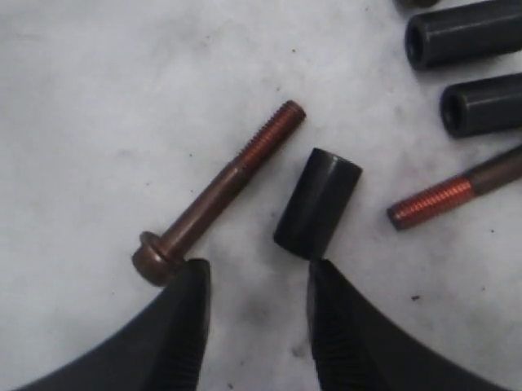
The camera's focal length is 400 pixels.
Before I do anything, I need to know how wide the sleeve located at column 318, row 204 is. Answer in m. Somewhere near 0.017 meters.
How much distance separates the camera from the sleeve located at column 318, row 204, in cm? 12.6 centimeters or so.
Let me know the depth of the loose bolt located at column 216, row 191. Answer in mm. I'd estimate 132 millimeters.
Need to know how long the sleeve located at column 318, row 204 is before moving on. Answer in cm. Somewhere around 3.4 centimeters.
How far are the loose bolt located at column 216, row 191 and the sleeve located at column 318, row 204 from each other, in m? ~0.034 meters
